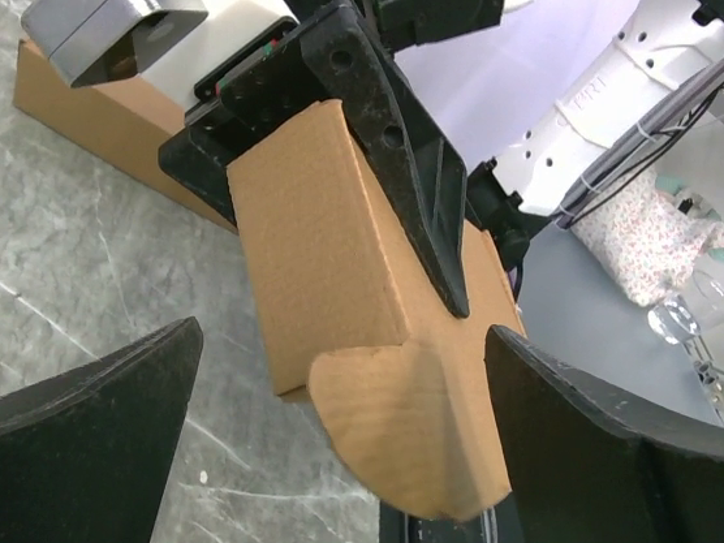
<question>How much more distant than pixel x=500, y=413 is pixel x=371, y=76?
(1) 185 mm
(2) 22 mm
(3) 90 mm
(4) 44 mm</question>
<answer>4</answer>
